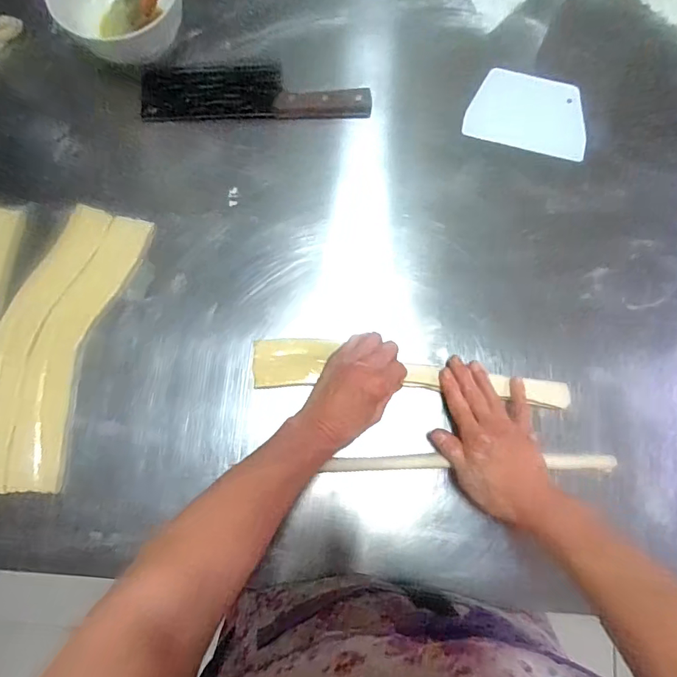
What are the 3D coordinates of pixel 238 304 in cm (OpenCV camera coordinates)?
(-11.4, -3.9, 54.7)

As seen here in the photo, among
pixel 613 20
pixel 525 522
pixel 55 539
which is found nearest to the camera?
pixel 525 522

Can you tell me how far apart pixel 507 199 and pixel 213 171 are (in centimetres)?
35.7

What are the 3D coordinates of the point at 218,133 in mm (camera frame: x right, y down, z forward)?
(-150, -258, 597)

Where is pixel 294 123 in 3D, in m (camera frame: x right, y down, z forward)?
(-0.055, -0.269, 0.596)

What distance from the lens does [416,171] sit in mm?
577

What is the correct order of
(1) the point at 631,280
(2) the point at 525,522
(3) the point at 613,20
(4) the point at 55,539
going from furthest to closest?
(3) the point at 613,20 → (1) the point at 631,280 → (4) the point at 55,539 → (2) the point at 525,522

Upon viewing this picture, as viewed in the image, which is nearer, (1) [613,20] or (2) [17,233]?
(2) [17,233]

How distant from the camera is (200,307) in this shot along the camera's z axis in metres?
0.546

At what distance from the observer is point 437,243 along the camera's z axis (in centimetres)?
57.9

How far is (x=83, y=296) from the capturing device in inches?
21.67

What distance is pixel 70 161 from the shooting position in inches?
23.38

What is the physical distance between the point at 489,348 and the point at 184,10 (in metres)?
0.552

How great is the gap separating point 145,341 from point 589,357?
1.683ft

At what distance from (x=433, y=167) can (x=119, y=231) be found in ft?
1.263

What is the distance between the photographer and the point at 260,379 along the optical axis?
1.709 feet

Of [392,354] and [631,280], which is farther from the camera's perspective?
[631,280]

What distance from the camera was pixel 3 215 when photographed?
1.867 feet

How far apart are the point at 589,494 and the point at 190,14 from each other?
0.732 metres

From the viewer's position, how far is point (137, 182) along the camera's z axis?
58.6 centimetres

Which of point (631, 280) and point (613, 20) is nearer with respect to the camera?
point (631, 280)

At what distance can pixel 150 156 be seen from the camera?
1.954ft

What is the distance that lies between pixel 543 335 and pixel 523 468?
0.181 m
